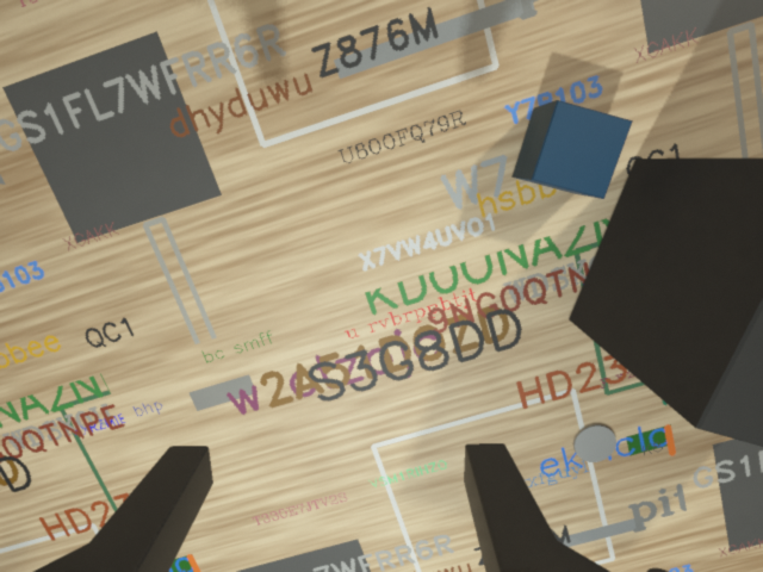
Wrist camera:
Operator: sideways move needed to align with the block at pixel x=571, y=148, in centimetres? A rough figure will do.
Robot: right: 8 centimetres
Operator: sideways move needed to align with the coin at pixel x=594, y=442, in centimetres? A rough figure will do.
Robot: right: 12 centimetres
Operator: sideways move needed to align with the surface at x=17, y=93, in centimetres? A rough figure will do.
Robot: left: 15 centimetres
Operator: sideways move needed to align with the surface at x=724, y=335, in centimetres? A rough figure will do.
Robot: right: 11 centimetres
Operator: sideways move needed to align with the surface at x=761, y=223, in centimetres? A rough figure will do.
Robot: right: 12 centimetres
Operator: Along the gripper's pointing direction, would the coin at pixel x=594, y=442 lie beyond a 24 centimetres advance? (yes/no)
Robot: no
